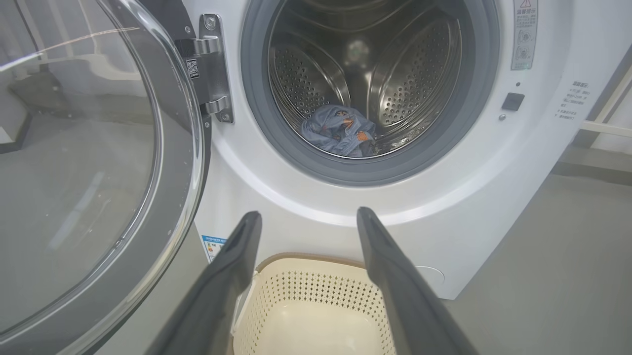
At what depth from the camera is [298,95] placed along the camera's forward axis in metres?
0.64

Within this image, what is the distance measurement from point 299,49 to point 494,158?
477 mm

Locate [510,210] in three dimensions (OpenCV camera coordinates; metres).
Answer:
(0.306, 0.058, 0.367)

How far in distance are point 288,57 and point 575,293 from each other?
914 mm

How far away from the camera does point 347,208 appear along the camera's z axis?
1.397 feet

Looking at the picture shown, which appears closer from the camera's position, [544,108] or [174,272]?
[544,108]

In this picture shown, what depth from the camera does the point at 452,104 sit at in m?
0.33

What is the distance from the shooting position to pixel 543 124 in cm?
29.1

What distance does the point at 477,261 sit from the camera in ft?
1.43

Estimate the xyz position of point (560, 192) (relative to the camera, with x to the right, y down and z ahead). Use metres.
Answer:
(1.001, 0.079, 0.938)

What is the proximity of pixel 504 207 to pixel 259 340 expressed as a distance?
48.1 cm

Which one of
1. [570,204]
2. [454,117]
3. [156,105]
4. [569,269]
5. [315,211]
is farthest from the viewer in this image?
[570,204]

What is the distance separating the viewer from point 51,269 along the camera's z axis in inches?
7.29

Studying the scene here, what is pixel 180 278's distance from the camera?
1.807ft

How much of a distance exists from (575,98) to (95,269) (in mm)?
544

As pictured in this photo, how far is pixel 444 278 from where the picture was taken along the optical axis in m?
0.47

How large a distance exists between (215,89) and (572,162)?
1513 mm

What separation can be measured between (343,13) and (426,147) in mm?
382

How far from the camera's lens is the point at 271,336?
466 millimetres

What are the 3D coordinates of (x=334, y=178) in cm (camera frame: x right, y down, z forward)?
(3.4, 1.0, 40.1)

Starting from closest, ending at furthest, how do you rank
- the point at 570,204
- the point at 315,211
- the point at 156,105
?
the point at 156,105, the point at 315,211, the point at 570,204

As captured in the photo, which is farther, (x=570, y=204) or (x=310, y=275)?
(x=570, y=204)

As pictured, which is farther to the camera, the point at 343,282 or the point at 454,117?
the point at 343,282
